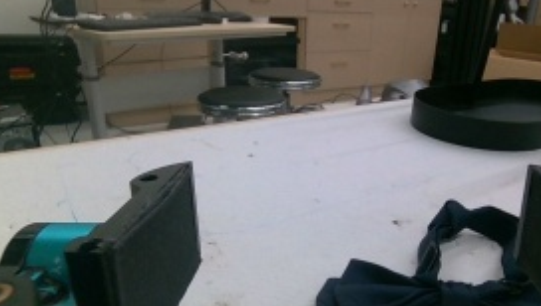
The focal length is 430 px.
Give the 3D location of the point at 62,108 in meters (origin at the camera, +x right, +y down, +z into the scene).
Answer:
(-1.085, -0.233, 2.407)

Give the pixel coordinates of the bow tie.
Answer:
(436, 293)

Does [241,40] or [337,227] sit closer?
[337,227]

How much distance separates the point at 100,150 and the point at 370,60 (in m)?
3.19

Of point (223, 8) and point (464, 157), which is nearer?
point (464, 157)

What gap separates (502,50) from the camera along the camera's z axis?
219.8 cm

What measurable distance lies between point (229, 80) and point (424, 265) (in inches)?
103.54

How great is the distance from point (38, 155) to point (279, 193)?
0.699 ft

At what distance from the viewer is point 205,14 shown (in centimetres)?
192.0

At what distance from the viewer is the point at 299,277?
0.22 metres

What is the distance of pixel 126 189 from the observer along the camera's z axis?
321mm

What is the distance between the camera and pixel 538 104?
57.7 centimetres

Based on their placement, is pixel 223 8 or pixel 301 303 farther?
pixel 223 8

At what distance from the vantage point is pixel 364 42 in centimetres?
328.5

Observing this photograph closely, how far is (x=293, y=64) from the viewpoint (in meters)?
3.06

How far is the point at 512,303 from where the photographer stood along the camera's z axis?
0.562 ft

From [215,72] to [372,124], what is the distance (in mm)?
1697

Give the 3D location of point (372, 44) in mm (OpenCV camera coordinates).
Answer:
(802, -842, 3323)
